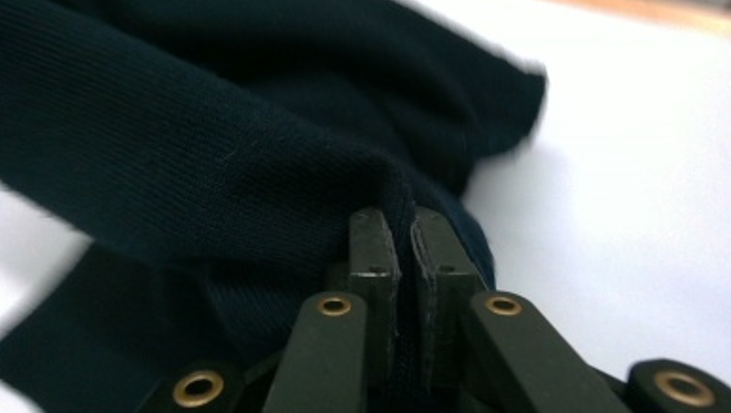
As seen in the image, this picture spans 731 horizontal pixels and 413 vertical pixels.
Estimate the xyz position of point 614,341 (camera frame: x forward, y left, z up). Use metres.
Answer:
(0.182, -0.111, -0.060)

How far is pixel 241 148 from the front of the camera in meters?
0.096

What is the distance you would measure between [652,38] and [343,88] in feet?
0.976

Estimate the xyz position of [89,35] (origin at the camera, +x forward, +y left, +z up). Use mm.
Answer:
(96, 65, 41)

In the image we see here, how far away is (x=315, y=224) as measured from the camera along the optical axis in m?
0.106

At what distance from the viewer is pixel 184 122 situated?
96 mm

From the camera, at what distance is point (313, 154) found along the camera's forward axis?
0.099m

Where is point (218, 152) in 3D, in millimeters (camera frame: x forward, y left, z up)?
(96, 35, 13)

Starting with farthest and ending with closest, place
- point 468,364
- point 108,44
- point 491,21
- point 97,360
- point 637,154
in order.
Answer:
point 491,21 > point 637,154 > point 97,360 > point 108,44 > point 468,364

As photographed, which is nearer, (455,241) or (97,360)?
(455,241)

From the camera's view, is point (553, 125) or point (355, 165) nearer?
point (355, 165)

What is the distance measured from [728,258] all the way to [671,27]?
22.8cm

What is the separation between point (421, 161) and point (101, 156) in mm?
124

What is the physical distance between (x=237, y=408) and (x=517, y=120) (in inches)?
7.86

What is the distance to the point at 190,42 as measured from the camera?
152mm

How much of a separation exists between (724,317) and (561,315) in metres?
0.076

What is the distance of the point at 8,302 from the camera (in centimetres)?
18.4

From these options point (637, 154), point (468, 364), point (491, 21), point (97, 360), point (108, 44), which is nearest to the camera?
point (468, 364)

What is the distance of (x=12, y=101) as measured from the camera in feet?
0.320

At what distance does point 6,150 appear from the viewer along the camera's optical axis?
4.14 inches

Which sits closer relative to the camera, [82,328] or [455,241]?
[455,241]

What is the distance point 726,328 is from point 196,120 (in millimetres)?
235

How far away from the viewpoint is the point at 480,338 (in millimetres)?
66
